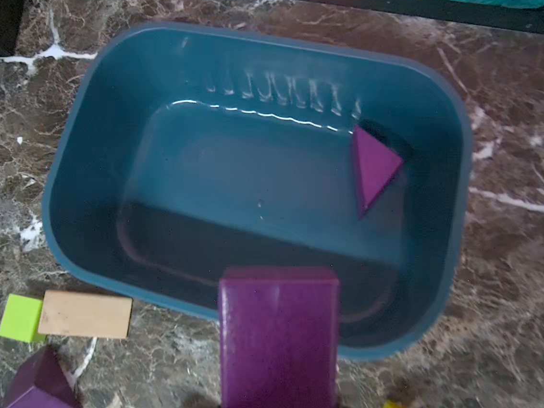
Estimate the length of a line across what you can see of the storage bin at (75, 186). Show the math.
Real span ≈ 24.5 cm
Edges: (66, 122), (461, 233)
Apparent span = √((461 - 66)² + (233 - 122)²) = 410 px
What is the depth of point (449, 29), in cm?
26.2
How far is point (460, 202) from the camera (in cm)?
17.3
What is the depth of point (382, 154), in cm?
21.6
